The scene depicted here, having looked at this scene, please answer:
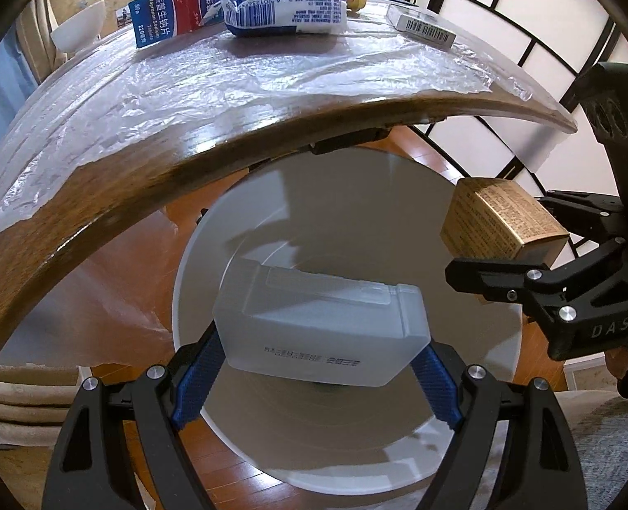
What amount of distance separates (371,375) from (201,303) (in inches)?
4.82

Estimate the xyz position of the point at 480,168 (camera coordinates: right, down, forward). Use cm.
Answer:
(82.9, -43.5, 100.7)

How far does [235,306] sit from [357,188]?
15.8 centimetres

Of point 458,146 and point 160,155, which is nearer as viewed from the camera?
point 160,155

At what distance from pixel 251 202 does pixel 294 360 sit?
0.13 meters

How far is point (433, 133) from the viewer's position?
114.4 centimetres

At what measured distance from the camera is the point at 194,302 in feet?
0.52

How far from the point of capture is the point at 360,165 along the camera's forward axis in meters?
0.20

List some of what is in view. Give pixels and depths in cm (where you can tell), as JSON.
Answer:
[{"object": "plastic-covered counter", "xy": [151, 125], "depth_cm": 6.9}, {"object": "translucent plastic box", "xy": [323, 324], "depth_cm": 8.2}, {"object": "open white trash bin", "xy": [399, 457]}]

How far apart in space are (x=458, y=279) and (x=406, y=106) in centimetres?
8.3

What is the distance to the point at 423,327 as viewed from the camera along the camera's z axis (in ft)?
0.28

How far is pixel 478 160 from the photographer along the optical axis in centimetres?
100.0

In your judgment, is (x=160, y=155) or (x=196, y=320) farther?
(x=196, y=320)

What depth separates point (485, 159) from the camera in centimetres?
96.1

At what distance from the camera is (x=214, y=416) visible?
12.0cm

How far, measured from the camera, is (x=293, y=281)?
9.0cm

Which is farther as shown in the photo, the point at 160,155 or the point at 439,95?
the point at 439,95

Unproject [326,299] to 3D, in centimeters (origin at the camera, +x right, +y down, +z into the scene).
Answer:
(0.4, 1.5, 8.7)
